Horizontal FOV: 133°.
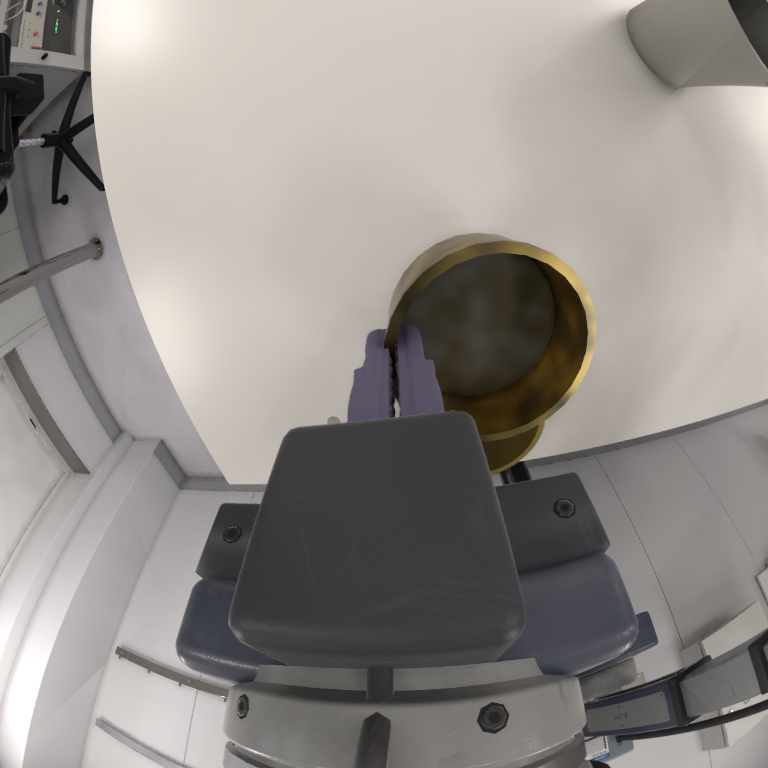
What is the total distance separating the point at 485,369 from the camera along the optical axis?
190mm

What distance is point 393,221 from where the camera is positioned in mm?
199

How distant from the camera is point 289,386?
271 mm

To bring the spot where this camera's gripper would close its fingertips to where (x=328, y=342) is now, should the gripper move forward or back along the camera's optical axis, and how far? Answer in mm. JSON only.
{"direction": "forward", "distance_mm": 82}

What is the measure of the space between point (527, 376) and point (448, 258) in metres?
0.104

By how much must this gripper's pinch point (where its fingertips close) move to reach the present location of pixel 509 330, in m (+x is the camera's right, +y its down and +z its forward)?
(0.066, -0.009, 0.009)

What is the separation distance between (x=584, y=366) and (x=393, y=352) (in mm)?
98

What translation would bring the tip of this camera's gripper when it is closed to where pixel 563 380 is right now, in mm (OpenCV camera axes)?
(92, 19, -6)

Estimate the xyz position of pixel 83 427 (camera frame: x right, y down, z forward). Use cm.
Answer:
(-165.4, 24.0, 127.2)

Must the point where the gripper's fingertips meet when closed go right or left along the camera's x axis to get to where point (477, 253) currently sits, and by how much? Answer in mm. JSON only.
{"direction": "right", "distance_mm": 32}

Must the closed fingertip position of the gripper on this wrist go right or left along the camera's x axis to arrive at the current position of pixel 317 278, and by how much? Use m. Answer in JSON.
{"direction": "left", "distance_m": 0.052}

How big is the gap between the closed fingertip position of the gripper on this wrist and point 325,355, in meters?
0.101

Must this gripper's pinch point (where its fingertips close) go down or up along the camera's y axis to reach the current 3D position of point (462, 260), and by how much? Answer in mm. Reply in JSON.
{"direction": "up", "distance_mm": 28}

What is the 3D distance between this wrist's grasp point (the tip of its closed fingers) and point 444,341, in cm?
3.2

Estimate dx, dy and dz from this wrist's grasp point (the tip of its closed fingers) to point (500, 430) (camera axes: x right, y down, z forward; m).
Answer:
(0.058, 0.047, 0.004)

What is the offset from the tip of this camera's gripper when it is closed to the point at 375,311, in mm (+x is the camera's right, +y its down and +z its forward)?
(-11, -31, 68)

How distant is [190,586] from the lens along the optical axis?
112.9cm

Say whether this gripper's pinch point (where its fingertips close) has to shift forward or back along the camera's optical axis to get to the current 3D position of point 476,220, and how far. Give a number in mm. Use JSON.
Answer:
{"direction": "forward", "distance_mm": 30}

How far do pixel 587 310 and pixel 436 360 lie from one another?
3.48 inches

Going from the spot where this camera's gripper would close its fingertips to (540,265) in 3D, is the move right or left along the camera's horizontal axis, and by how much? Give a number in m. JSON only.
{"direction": "right", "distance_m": 0.077}
